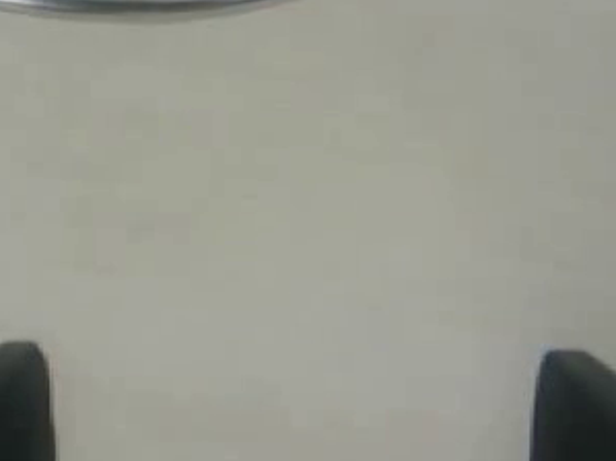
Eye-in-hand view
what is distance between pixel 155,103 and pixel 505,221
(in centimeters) 8.5 centimeters
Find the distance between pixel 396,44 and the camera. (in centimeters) 24.4 centimeters
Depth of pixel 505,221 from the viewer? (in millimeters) 233 millimeters
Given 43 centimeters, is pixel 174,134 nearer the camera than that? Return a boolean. true
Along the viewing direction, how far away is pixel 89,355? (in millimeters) 210 millimeters
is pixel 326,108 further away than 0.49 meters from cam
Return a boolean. false
